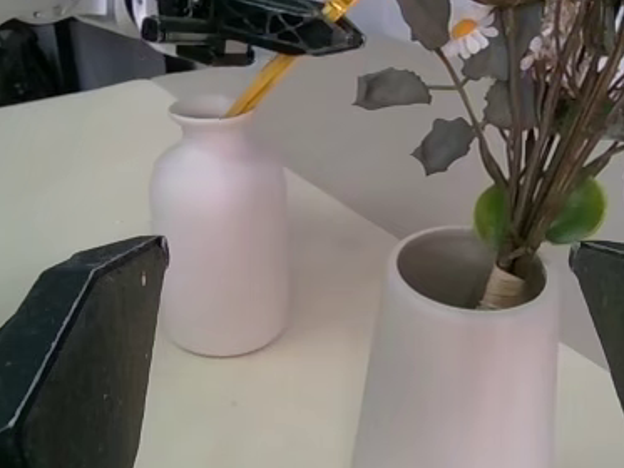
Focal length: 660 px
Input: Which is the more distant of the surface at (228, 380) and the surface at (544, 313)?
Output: The surface at (228, 380).
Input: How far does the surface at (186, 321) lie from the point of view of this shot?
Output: Approximately 372 mm.
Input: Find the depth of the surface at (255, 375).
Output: Approximately 379 mm.
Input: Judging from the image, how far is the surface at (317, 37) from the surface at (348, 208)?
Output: Approximately 238 mm.
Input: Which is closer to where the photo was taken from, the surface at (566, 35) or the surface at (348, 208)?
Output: The surface at (566, 35).
